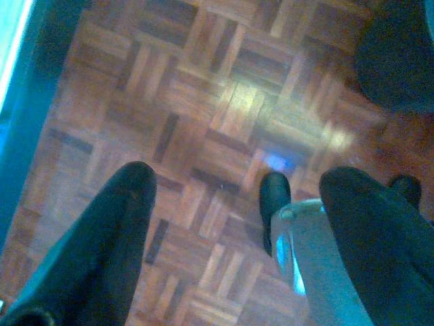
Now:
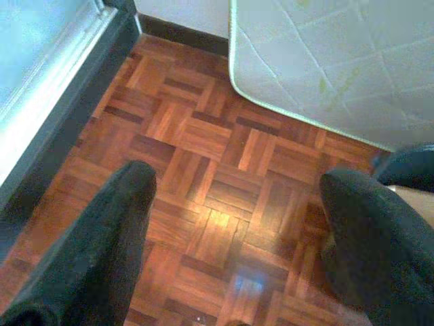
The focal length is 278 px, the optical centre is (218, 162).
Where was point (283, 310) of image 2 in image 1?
[305, 183]
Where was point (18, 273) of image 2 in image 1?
[55, 141]
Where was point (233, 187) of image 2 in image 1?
[263, 57]
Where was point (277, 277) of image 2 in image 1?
[302, 153]
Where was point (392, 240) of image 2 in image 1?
on the gripper
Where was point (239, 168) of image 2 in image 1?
[272, 33]
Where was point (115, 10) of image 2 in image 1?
out of view
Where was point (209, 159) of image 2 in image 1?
[236, 23]
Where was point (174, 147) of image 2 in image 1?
[196, 8]
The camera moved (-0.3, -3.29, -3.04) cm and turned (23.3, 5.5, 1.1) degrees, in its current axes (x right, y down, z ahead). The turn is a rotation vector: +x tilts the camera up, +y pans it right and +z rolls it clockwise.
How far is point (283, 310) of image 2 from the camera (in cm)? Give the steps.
Same point in image 1: (305, 183)
Lens distortion: small
With the camera's turn undone = (305, 183) rotated by (-23.3, -5.5, -1.1) degrees = (286, 303)
Parallax in y = 303 - 310 = -7 px, too small to triangulate
Depth by eye: about 58.8 cm
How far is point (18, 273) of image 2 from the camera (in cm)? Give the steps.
Same point in image 1: (55, 141)
Lens distortion: small
With the camera's turn undone = (55, 141) rotated by (-23.3, -5.5, -1.1) degrees = (6, 264)
Parallax in x = 6 - 18 = -12 px
Pixels from centre = 6 - 218 = -212 px
Depth = (focal length * move right - pixels from centre * move ahead) / parallax = (278 * (-0.3) - (-212) * (-3.04)) / (-12) = (-83.4 - 644.48) / (-12) = -727.88 / (-12) = 60.7 cm
